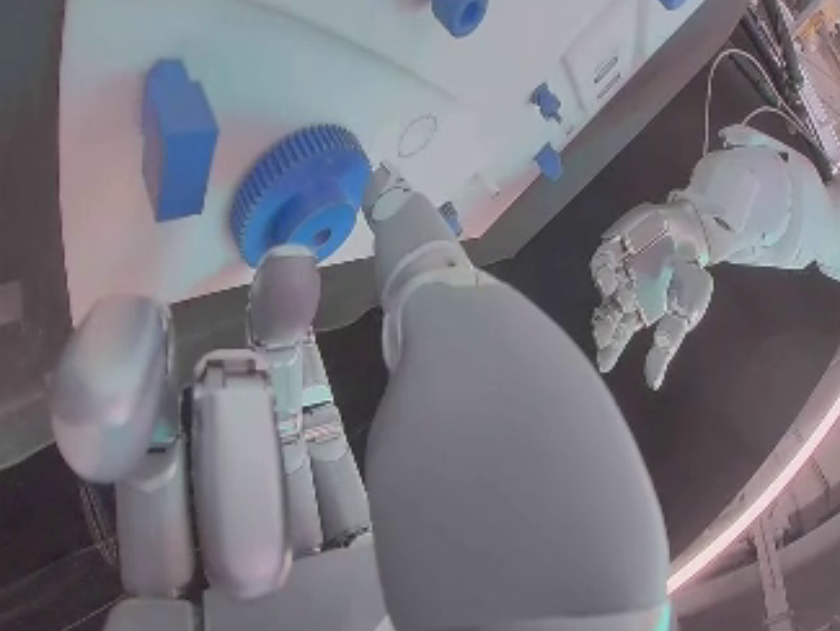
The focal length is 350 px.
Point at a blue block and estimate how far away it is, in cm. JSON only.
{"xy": [177, 140], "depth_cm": 5.7}
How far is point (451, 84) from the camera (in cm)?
12.0
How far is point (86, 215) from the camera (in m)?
0.078
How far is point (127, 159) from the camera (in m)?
0.075
